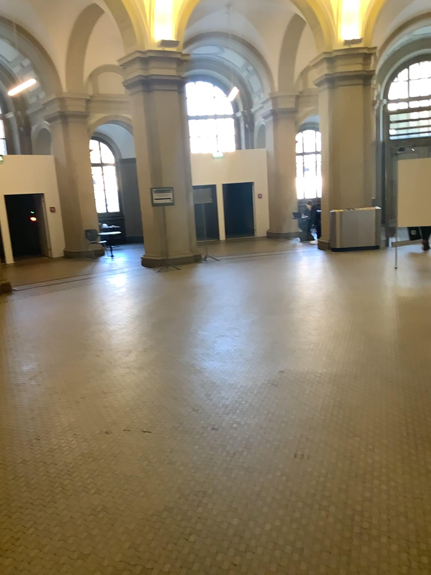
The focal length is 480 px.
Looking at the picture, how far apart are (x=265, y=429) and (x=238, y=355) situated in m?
1.48

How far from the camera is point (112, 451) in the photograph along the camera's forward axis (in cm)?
294

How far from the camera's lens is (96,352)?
4.88 m

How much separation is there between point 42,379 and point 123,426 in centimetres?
132

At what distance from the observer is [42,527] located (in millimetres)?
2299

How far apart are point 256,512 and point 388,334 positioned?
9.80 ft

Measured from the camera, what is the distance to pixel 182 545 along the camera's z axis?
2137 millimetres

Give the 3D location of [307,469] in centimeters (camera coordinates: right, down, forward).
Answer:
(52, 104, 264)

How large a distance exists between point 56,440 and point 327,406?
6.14 feet

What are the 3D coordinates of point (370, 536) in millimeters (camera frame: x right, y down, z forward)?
(690, 1131, 2109)

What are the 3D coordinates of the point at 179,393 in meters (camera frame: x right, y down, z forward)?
(-0.28, 0.89, 3.79)

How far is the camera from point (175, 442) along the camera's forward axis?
9.90ft

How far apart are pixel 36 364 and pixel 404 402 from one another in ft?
10.9

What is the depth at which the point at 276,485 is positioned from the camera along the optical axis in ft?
8.27

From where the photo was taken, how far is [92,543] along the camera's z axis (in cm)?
217

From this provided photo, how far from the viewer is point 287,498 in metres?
2.41

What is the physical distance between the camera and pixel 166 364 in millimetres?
4469
